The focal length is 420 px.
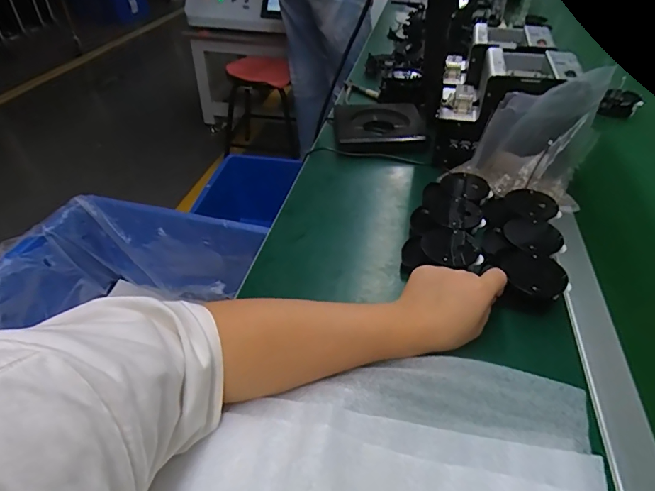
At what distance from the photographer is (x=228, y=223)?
802mm

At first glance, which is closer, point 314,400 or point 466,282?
point 314,400

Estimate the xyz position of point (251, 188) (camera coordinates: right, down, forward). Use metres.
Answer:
(-0.252, -0.189, 1.404)

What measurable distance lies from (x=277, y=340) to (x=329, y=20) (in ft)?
4.481

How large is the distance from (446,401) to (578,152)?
2.546ft

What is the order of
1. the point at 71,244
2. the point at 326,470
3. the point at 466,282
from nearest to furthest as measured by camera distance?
the point at 326,470 < the point at 466,282 < the point at 71,244

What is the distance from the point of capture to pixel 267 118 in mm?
2062

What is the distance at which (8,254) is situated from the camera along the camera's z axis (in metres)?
0.733

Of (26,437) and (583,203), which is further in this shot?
(583,203)

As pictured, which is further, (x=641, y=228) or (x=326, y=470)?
(x=641, y=228)

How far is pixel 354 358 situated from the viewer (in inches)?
14.71

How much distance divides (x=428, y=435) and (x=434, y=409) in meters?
0.021

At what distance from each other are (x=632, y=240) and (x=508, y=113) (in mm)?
634

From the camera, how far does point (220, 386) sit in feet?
1.079

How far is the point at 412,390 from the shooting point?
0.354 meters

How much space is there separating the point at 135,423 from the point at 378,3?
6.503 feet

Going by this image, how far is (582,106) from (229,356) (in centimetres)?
52.8

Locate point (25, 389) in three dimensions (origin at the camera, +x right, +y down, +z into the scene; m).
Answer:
(-0.128, 0.061, 0.180)

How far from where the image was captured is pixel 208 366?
310 mm

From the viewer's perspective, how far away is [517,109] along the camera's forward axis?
0.512m

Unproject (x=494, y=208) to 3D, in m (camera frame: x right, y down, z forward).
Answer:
(0.216, -0.047, 0.551)

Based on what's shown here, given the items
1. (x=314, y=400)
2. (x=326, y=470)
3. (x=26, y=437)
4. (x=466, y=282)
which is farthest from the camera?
(x=466, y=282)

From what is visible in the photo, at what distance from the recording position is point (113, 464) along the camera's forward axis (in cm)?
20.7
